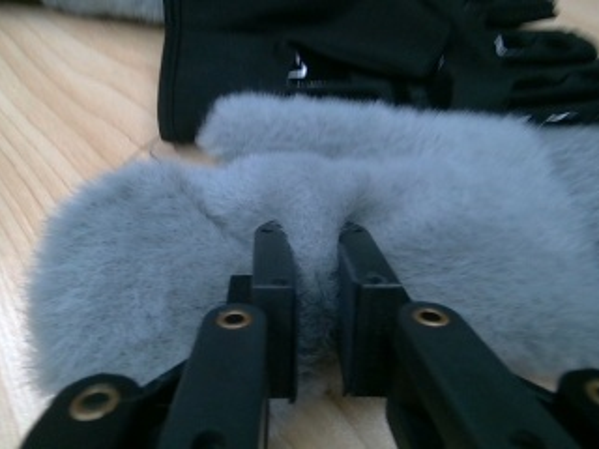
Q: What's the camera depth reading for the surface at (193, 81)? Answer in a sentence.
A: The surface at (193, 81) sits 16.2 cm from the camera.
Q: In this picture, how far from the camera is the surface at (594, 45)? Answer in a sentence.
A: In this image, the depth of the surface at (594, 45) is roughly 18.5 cm.
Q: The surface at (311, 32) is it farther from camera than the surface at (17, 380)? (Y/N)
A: Y
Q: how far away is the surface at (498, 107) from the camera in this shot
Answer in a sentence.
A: Looking through the camera, the surface at (498, 107) is about 16.6 cm away.
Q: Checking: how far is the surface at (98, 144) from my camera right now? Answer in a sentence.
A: In camera coordinates, the surface at (98, 144) has a depth of 16.7 cm.
